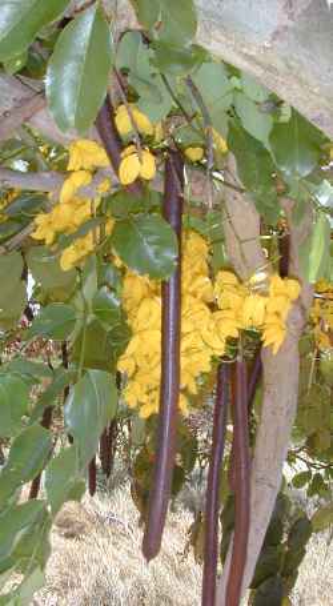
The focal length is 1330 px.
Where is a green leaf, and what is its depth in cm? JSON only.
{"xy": [80, 71], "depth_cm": 112.5}
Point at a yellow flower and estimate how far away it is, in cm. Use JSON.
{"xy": [87, 156], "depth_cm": 156.3}
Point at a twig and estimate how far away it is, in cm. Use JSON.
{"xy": [208, 136], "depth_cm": 150.9}
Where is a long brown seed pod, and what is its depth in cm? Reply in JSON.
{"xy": [167, 366], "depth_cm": 147.2}
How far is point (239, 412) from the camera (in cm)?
167.7
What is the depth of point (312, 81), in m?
1.102
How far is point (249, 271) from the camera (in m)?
1.697
